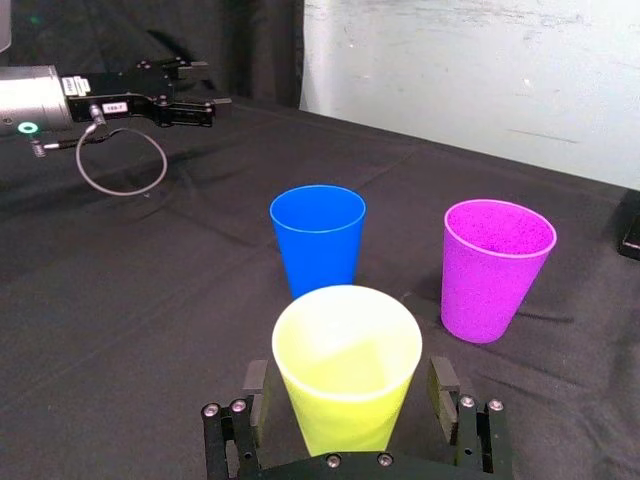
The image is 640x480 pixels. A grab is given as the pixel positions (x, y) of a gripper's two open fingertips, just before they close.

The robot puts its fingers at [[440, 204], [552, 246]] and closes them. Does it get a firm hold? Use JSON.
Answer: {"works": false, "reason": "slips"}

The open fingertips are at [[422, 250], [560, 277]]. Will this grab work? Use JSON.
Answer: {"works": true}

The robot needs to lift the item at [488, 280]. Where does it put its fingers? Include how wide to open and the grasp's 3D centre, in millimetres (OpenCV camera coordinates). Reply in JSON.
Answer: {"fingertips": [[422, 248], [561, 282]], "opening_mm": 85, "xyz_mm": [105, 11, 253]}

